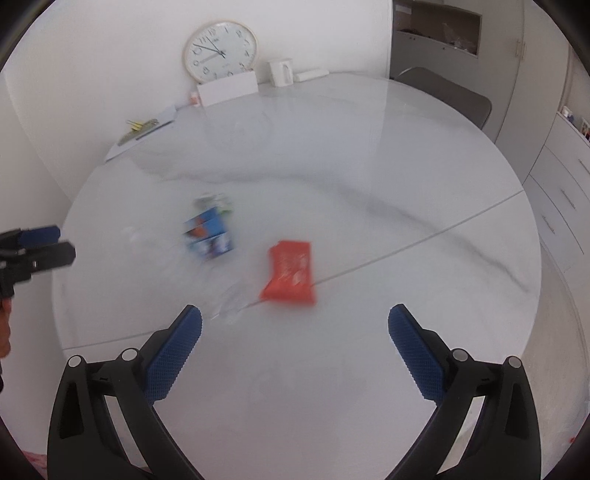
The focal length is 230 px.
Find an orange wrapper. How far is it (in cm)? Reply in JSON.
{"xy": [291, 271], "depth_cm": 24.2}
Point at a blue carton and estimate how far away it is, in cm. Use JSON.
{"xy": [209, 235], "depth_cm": 26.6}
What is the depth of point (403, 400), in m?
0.171
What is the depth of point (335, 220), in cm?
30.4
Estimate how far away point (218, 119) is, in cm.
54.2
